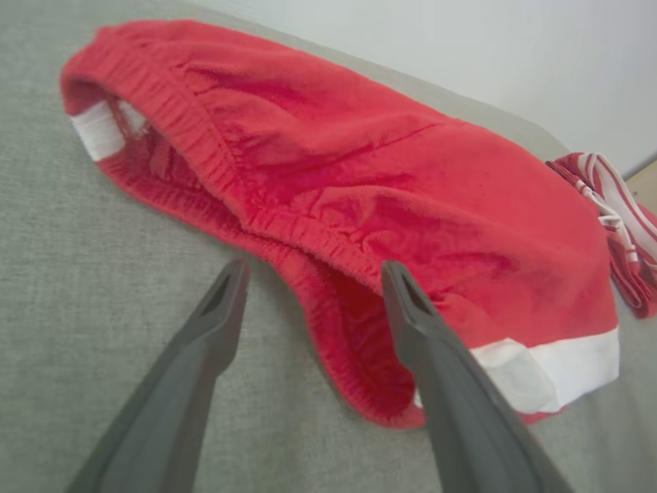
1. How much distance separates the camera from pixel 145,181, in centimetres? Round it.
That's 13 cm.
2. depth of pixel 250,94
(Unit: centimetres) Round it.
About 12 cm from the camera.
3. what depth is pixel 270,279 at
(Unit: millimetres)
Estimated at 143 mm.
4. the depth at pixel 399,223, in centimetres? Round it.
It's 14 cm away.
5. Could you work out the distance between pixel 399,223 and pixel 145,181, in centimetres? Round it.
approx 10 cm
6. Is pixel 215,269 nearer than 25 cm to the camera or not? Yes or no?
Yes.
